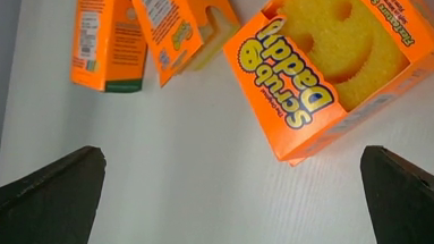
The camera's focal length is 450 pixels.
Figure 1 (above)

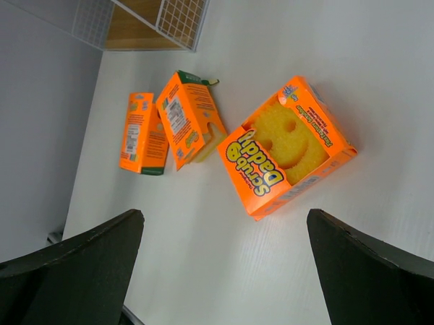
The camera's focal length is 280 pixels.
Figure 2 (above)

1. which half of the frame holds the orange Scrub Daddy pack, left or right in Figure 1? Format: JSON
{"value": "right"}
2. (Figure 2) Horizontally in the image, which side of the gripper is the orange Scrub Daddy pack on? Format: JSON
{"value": "right"}
